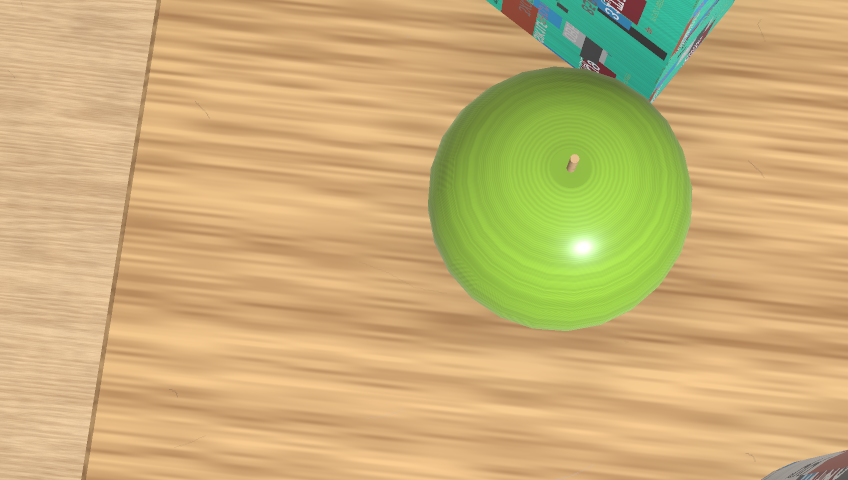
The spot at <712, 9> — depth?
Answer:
About 0.437 m.
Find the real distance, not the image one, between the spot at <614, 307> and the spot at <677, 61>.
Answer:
Close to 0.087 m.
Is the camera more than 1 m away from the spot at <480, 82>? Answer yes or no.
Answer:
No.
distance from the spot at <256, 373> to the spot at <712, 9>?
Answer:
Close to 0.183 m.
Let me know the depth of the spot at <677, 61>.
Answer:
Its depth is about 0.459 m.
